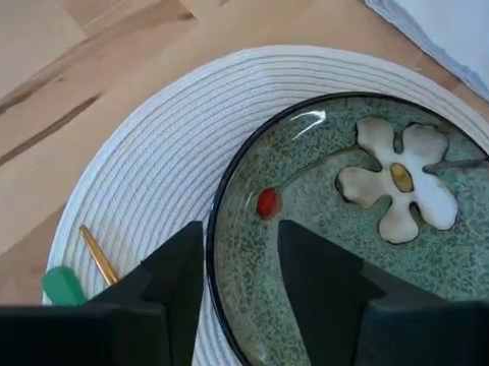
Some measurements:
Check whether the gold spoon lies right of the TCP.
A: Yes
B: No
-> B
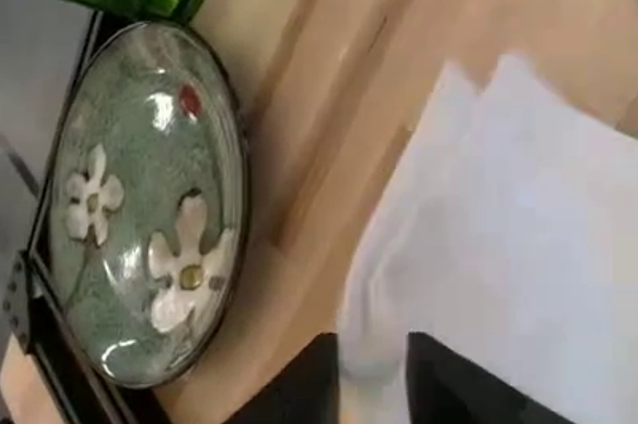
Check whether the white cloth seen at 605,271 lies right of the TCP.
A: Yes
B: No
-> A
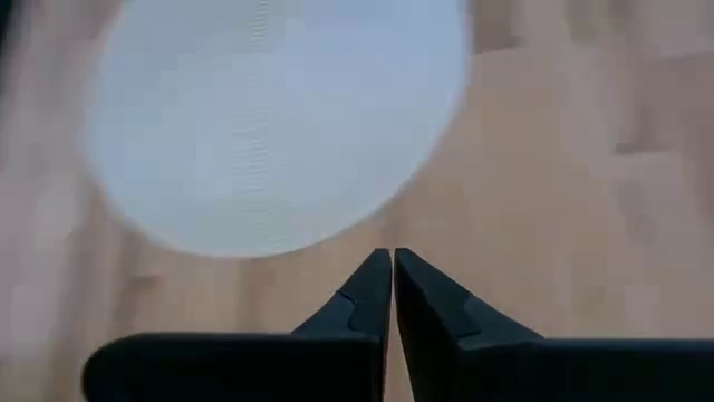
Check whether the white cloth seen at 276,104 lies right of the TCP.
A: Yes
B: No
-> B
